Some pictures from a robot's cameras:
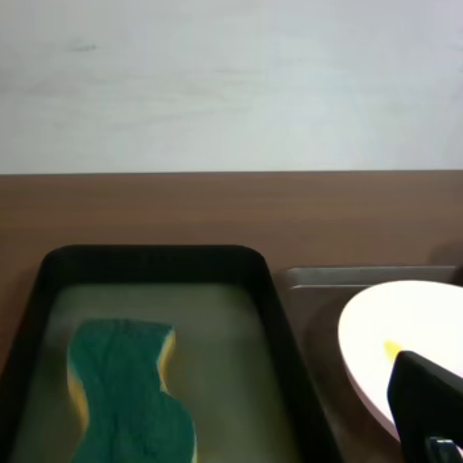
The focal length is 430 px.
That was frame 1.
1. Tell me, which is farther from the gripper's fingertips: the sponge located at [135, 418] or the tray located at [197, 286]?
The tray.
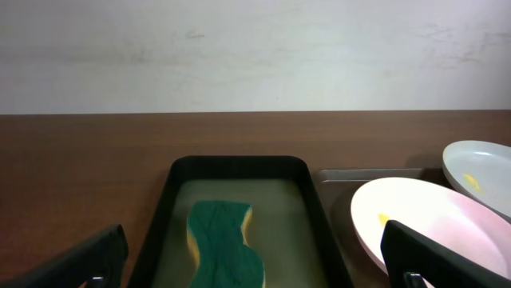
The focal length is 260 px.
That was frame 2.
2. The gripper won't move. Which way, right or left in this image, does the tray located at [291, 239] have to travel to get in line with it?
Left.
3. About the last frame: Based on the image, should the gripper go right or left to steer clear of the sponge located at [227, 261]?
Right.
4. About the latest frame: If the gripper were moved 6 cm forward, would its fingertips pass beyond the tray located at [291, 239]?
No.
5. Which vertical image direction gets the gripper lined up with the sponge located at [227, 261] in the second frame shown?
Down.
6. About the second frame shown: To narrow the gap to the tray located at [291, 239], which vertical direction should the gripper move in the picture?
Down.
